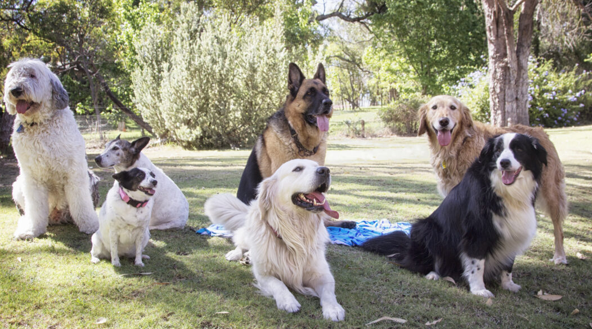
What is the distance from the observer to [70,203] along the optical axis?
4548 millimetres

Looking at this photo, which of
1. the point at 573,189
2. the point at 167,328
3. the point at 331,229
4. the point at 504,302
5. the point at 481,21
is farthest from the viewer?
the point at 481,21

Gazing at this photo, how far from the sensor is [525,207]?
10.4 feet

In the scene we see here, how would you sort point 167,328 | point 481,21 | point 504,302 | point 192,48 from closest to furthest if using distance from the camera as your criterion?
point 167,328, point 504,302, point 192,48, point 481,21

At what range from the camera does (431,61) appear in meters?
28.0

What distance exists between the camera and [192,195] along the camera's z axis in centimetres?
703

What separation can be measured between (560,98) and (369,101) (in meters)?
56.3

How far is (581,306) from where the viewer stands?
3074 millimetres

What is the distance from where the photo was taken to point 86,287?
123 inches

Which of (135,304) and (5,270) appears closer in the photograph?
(135,304)

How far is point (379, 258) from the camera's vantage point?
417 centimetres

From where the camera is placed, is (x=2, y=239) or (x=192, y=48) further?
(x=192, y=48)

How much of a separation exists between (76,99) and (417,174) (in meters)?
27.1

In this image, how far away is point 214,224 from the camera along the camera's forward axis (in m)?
5.26

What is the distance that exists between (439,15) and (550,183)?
24914 mm

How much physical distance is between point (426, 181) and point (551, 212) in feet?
15.5

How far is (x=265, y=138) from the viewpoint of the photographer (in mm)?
5106

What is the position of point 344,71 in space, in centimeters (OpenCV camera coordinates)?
(759, -1468, 6325)

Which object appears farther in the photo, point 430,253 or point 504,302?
point 430,253

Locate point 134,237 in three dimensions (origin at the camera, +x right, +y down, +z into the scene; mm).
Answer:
(-1472, 664, 3605)

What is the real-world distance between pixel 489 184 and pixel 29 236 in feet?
15.1

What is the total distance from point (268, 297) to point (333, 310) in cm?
58

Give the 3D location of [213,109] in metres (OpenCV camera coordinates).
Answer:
(-3.50, -2.32, 16.91)
